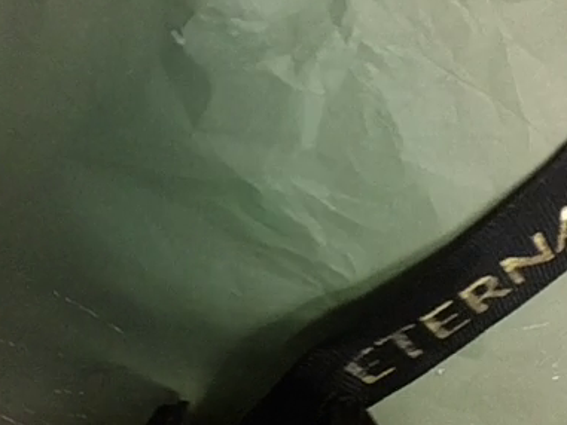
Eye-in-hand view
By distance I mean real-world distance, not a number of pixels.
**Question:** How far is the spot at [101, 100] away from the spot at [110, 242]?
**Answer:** 0.9 inches.

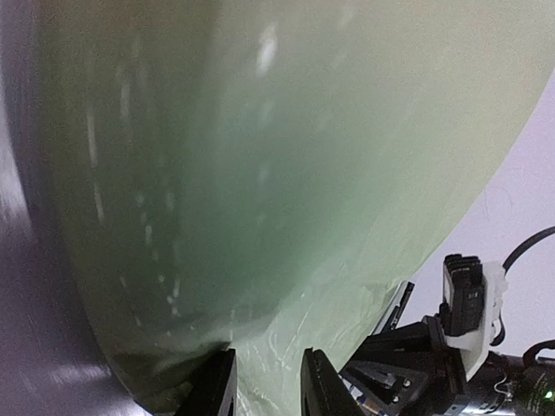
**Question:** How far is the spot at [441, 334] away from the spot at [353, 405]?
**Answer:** 8.0 inches.

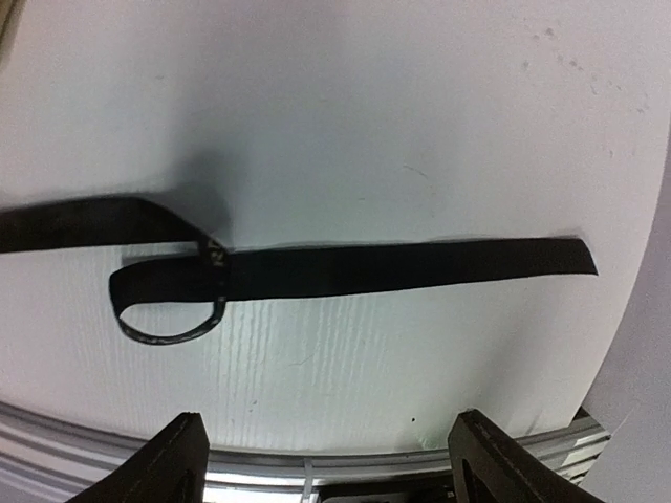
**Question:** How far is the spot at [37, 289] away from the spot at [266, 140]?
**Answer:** 6.2 inches.

